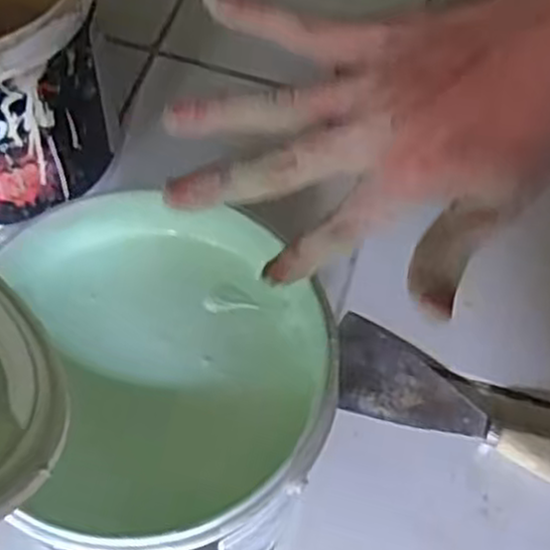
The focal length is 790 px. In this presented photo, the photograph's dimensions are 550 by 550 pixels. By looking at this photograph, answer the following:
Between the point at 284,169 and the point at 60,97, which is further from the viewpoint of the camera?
the point at 60,97

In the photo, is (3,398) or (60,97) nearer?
(3,398)

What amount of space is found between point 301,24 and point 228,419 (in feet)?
0.62

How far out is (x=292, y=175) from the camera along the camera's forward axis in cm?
32.0

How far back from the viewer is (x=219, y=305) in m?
0.41

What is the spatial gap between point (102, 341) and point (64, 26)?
7.65 inches

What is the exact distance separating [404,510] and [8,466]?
32.9cm

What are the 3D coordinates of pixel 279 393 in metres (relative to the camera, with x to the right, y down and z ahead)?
(0.002, 0.060, 0.398)

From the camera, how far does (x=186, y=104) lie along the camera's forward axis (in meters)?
0.31

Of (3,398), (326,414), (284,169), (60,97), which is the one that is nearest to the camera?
(3,398)

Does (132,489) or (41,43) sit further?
(41,43)

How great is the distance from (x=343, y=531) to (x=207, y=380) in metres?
0.17

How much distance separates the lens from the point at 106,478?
15.23 inches

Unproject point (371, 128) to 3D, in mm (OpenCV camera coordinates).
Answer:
(37, -57, 311)

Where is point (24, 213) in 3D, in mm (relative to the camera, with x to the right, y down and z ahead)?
(-182, -44, 566)

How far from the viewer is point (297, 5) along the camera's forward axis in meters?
0.78

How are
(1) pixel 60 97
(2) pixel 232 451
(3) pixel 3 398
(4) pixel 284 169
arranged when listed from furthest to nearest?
(1) pixel 60 97 > (2) pixel 232 451 > (4) pixel 284 169 > (3) pixel 3 398

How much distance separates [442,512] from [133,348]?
0.24 m

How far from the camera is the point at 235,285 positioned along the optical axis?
1.380 ft

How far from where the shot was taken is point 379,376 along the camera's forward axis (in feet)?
1.79

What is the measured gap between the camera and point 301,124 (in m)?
0.32

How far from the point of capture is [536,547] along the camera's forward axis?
507 mm

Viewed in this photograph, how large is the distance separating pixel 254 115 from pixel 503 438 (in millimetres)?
307
